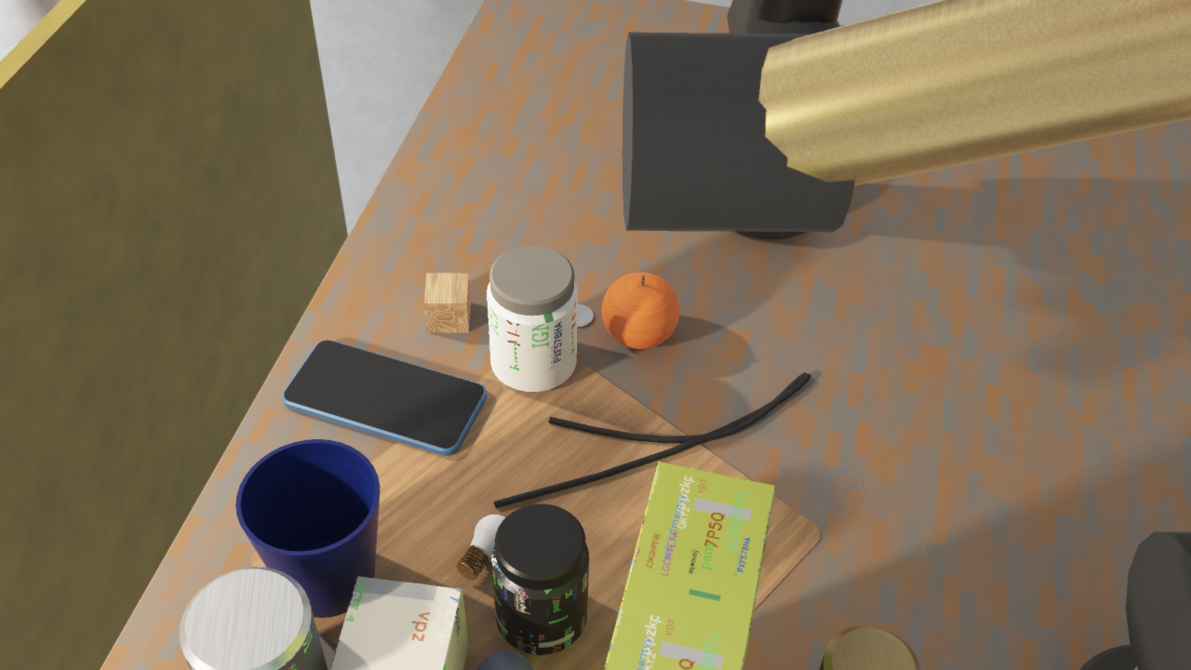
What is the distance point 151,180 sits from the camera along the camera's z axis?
1.23 meters

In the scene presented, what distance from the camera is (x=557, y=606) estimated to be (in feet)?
2.57

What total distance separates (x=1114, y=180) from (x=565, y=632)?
0.70 metres

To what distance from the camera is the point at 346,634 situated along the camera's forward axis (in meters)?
0.76

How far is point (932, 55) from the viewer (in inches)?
20.79

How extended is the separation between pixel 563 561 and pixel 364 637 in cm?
12.7

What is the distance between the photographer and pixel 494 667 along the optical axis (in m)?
0.78

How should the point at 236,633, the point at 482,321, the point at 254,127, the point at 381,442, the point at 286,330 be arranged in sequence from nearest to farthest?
1. the point at 236,633
2. the point at 381,442
3. the point at 482,321
4. the point at 254,127
5. the point at 286,330

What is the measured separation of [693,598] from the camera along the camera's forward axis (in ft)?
2.00

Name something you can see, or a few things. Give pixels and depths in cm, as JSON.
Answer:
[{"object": "bulb", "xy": [480, 547], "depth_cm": 85.9}]

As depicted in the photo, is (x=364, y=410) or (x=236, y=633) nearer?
(x=236, y=633)

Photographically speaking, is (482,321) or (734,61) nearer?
(734,61)

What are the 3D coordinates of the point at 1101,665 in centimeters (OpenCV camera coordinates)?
(31.8, 20.8, 79.5)

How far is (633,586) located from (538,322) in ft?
1.11

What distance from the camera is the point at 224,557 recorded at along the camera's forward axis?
0.88 m

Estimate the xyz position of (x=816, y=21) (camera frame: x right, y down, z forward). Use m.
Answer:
(0.170, -0.241, 0.972)

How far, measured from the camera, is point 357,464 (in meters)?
0.82

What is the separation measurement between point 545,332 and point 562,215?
0.22m
